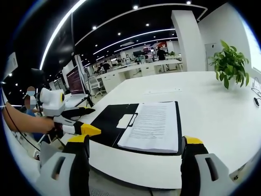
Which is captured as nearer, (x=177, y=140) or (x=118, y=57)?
(x=177, y=140)

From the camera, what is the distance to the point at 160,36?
5052 millimetres

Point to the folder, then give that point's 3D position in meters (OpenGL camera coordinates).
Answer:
[109, 118], at (-0.139, -0.108, -0.477)

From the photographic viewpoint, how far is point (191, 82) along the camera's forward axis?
2.074 ft

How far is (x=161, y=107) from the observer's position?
43.3 centimetres

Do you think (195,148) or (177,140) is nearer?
(195,148)

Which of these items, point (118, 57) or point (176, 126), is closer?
point (176, 126)

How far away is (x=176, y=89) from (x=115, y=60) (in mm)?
6333

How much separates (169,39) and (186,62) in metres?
4.859

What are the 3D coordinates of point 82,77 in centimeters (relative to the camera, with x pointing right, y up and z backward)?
(-38.7, 17.0, -55.2)

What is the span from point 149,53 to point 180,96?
5.021 meters

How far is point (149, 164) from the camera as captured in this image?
201 mm

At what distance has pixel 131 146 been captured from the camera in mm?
267

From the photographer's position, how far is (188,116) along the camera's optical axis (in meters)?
0.320

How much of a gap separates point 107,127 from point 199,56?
307.9 cm

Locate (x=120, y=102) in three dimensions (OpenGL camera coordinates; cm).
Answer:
(-9.7, -1.7, -63.5)

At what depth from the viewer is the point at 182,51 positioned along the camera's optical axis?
2.260 meters

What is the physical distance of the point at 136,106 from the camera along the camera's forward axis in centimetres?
52.9
